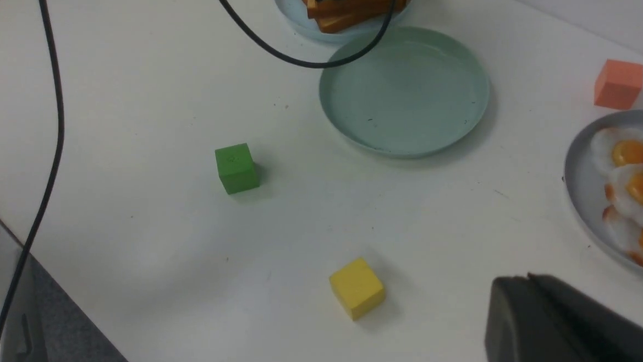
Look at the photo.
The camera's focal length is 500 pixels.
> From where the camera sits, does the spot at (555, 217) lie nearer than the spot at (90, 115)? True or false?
true
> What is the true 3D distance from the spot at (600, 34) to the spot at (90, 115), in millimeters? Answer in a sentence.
That's roughly 617 millimetres.
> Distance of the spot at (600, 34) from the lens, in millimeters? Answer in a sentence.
The camera is 601 millimetres from the spot at (600, 34).
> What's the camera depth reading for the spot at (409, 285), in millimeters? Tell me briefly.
458 millimetres or so.
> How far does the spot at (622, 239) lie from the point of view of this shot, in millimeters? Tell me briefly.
Roughly 455 millimetres from the viewpoint.
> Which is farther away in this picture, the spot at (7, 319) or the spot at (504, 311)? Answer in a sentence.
The spot at (7, 319) is further away.
